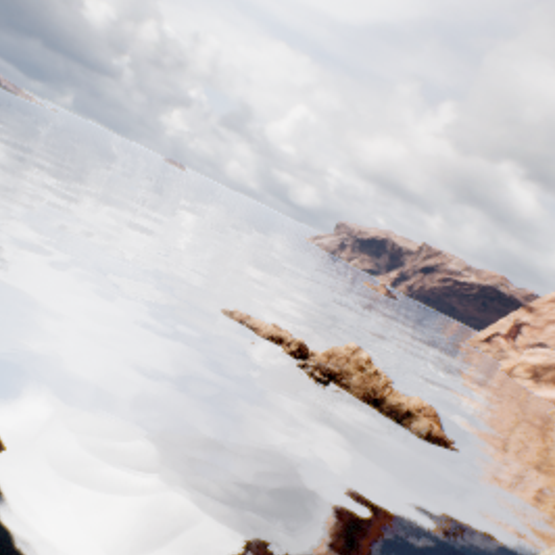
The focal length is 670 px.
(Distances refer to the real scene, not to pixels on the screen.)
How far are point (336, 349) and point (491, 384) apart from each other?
45.4 meters

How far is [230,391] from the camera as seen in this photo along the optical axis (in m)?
30.4

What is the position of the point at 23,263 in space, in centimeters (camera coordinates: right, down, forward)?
(-1350, -65, 3407)

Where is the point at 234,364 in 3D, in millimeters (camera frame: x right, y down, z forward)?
(-2423, 4717, 35203)

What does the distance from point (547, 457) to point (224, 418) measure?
117ft

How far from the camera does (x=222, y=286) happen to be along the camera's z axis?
189 ft

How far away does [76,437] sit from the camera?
18748 millimetres

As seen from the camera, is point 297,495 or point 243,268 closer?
point 297,495

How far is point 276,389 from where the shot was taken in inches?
1352

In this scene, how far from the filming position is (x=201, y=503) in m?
18.7

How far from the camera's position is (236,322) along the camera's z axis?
4603 centimetres

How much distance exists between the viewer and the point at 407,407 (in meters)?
40.3

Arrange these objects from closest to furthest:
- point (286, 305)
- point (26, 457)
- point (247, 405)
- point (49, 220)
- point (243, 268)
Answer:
point (26, 457), point (247, 405), point (49, 220), point (286, 305), point (243, 268)

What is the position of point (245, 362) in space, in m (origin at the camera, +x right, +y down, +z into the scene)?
(-1.95, 4.79, 36.68)

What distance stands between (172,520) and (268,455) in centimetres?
825

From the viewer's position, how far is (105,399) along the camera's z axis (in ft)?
73.2

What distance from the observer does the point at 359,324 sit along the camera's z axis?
78.6 metres

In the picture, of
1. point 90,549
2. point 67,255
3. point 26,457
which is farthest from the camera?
point 67,255

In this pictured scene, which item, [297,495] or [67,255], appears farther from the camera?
[67,255]

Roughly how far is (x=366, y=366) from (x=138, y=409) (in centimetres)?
2153

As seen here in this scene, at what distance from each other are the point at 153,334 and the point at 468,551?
1715 cm

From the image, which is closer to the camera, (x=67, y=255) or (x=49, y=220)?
(x=67, y=255)

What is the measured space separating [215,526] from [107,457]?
3.69 m
